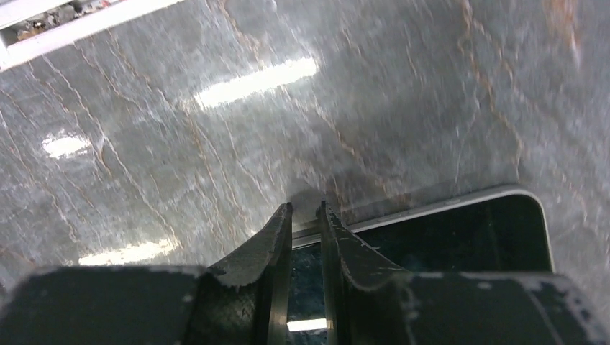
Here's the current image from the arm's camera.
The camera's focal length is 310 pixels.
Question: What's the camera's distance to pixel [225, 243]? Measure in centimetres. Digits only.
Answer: 16.6

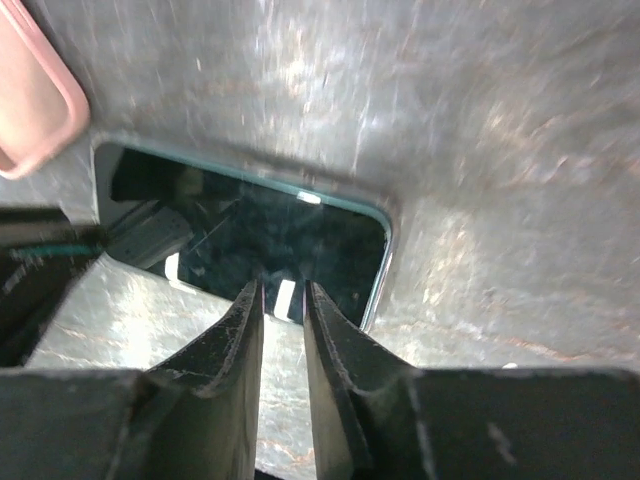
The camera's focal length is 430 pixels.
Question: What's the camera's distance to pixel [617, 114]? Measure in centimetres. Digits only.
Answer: 15.7

